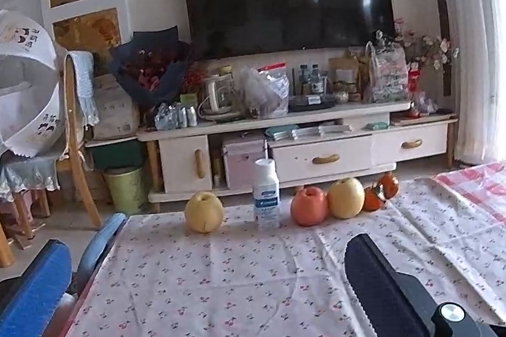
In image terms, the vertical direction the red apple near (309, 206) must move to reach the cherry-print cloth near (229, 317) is down.
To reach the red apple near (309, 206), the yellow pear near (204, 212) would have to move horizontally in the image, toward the right.
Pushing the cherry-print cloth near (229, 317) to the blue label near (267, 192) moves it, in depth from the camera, farther
